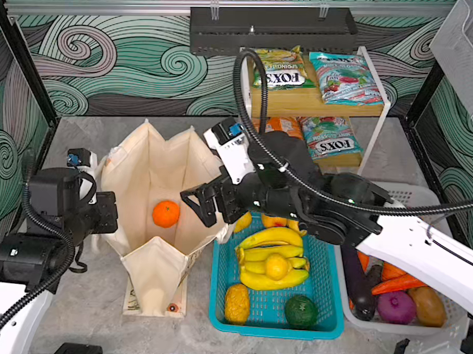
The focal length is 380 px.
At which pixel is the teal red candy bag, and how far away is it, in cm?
(347, 80), 79.0 cm
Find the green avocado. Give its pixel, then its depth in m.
(300, 312), 0.792 m
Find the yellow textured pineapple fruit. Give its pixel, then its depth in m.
(237, 301), 0.812 m
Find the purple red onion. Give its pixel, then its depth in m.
(399, 307), 0.790 m
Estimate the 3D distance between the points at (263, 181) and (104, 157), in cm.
40.2
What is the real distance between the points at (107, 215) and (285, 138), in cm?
34.0
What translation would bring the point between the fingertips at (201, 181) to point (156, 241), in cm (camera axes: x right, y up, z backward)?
-7.9, -10.5, -1.0
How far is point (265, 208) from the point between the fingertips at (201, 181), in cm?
15.8
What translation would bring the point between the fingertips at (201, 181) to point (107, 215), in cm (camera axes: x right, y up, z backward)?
-15.8, -5.5, 1.2
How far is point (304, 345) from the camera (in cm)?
80.4
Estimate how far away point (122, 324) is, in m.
0.832
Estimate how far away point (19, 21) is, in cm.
101.4
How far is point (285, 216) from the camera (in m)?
0.507
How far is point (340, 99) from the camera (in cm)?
77.5
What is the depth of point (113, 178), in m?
0.788
